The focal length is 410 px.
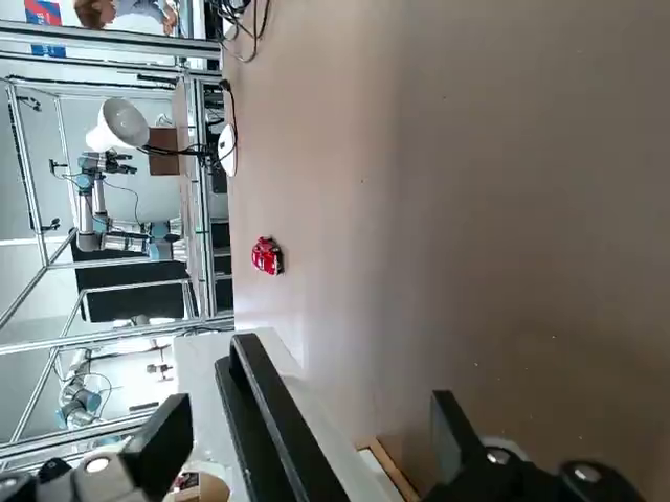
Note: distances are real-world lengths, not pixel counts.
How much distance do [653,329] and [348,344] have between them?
0.335 m

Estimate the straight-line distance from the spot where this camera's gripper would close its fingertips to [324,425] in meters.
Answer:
0.076

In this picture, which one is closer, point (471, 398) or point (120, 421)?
point (471, 398)

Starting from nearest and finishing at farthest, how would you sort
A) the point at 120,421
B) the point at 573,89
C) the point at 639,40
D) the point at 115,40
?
1. the point at 639,40
2. the point at 573,89
3. the point at 115,40
4. the point at 120,421

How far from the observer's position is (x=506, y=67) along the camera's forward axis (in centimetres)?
22.6

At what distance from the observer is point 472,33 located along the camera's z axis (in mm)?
248

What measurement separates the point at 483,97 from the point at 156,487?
250 millimetres

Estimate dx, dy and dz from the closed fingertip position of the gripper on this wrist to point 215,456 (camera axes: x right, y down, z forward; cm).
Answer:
(-4.8, 4.1, 3.3)

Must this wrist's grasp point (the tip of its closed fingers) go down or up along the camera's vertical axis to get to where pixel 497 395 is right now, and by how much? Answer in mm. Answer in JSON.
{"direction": "down", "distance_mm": 35}

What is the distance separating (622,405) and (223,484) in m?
0.303

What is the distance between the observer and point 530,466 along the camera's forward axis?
0.096 metres

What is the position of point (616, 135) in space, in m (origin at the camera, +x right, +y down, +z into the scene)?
(0.121, -0.051, 0.174)

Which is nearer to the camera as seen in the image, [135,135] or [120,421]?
[135,135]

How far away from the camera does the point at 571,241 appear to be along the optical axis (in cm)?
19.8

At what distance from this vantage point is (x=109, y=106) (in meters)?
0.860

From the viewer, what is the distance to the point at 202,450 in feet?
0.631

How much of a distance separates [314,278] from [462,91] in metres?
0.352

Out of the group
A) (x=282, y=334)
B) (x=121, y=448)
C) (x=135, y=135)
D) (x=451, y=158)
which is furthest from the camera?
(x=135, y=135)

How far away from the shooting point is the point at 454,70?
26.5 cm

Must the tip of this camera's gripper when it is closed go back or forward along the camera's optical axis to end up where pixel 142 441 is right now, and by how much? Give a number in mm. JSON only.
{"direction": "back", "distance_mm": 47}

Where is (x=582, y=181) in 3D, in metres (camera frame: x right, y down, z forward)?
(0.116, -0.034, 0.190)

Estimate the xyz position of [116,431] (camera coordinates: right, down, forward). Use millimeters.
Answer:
(-728, 593, 1331)

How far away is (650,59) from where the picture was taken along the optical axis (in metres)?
0.160

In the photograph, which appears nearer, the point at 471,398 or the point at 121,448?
the point at 121,448

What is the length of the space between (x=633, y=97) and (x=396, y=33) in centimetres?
20.8

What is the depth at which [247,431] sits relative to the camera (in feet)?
0.639

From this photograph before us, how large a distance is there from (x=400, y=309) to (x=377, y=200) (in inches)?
4.02
